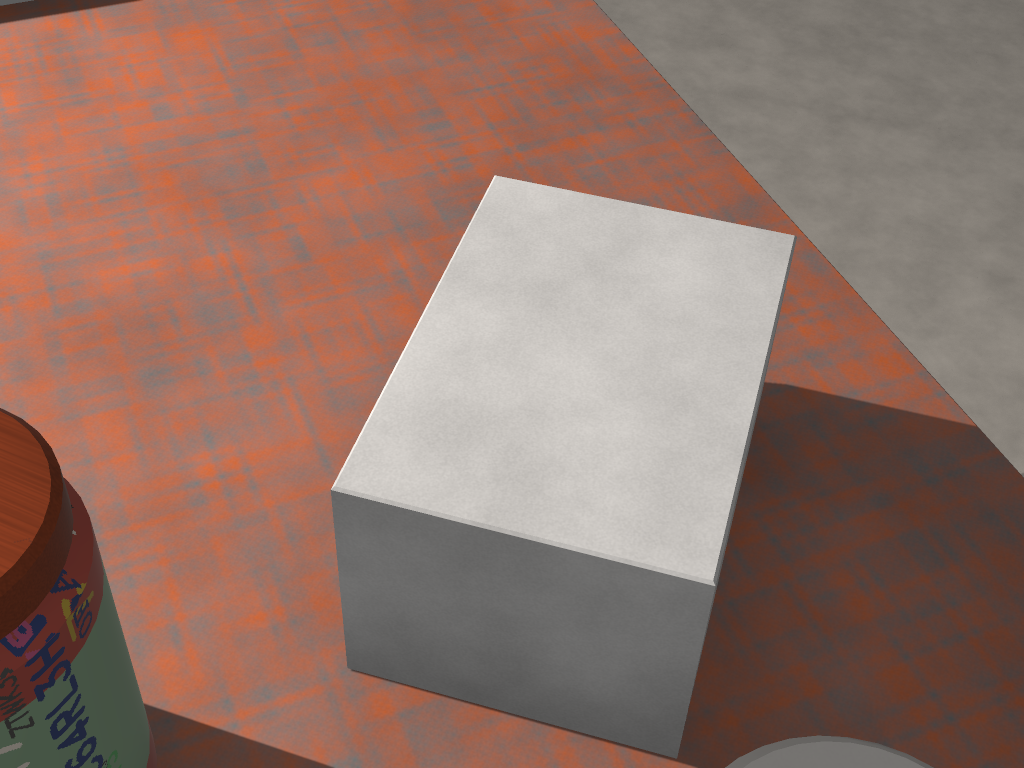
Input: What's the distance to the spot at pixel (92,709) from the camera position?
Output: 30.2 centimeters
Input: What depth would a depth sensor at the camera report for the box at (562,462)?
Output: 34.1 centimeters
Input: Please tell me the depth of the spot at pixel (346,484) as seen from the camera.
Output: 33.3 centimeters
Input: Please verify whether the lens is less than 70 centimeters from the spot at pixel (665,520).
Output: yes
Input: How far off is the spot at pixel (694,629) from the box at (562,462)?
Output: 5.2 centimeters
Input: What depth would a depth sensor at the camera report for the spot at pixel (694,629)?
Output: 32.9 centimeters
